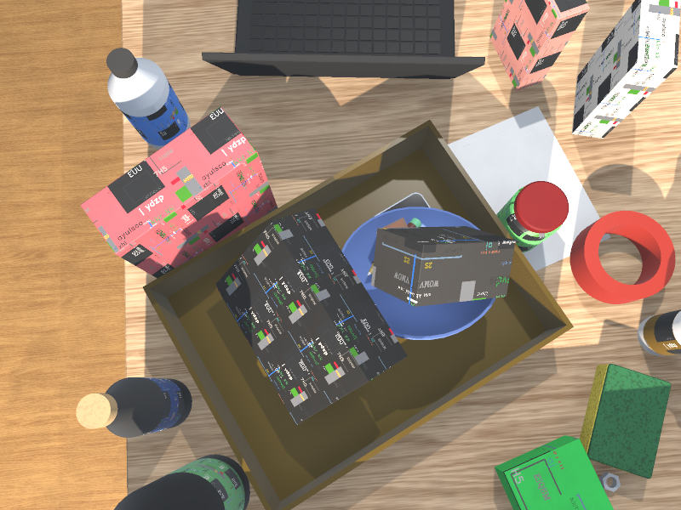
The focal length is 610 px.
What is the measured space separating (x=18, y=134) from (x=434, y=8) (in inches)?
46.04

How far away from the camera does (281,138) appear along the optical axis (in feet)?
2.721

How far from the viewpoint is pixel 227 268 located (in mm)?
789

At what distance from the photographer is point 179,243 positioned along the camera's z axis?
67.2 cm

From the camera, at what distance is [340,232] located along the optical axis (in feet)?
2.619

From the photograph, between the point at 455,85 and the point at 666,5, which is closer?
the point at 666,5

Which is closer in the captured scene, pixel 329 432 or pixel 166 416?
pixel 166 416

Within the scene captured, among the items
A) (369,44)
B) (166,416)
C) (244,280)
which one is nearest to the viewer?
(166,416)

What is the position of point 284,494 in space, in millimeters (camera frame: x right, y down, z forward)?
(-67, 287, 731)

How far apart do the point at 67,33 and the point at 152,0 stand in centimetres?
88.0

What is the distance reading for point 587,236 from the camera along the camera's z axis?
749mm

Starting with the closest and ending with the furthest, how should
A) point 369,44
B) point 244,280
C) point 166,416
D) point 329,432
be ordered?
point 166,416 < point 244,280 < point 329,432 < point 369,44

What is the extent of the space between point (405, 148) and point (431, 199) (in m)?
0.077

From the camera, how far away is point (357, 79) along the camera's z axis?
0.847 metres

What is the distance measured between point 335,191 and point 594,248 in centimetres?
32.6

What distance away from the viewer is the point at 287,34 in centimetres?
84.7

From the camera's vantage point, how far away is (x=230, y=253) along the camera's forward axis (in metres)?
0.766

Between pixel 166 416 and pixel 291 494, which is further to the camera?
pixel 291 494

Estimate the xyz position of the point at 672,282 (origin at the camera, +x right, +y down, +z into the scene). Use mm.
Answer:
(426, 36, 785)

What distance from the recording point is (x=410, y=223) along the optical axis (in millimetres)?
766

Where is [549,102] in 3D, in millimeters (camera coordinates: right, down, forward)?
(287, -210, 838)

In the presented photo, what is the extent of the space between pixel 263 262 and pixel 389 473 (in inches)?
11.94

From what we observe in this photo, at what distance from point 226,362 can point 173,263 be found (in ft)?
0.472
